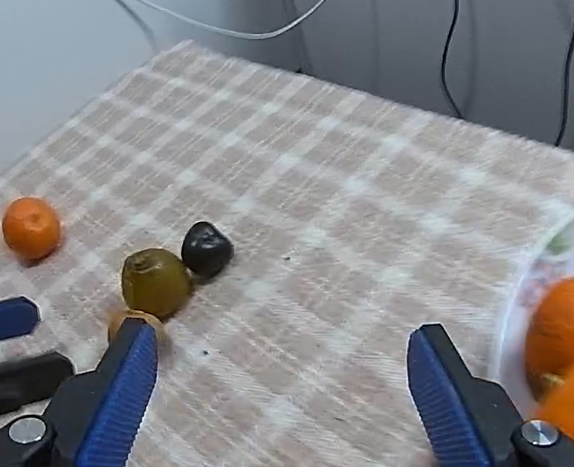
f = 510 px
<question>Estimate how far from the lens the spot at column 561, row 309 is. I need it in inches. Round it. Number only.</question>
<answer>5</answer>
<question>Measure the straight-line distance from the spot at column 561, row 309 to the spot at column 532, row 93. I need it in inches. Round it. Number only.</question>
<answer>14</answer>
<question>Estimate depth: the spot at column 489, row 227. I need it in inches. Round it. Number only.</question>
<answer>9</answer>
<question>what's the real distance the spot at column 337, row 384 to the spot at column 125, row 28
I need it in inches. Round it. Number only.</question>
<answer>14</answer>
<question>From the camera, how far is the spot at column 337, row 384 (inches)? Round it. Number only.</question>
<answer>8</answer>
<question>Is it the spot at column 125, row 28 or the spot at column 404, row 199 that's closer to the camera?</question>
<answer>spot at column 404, row 199</answer>
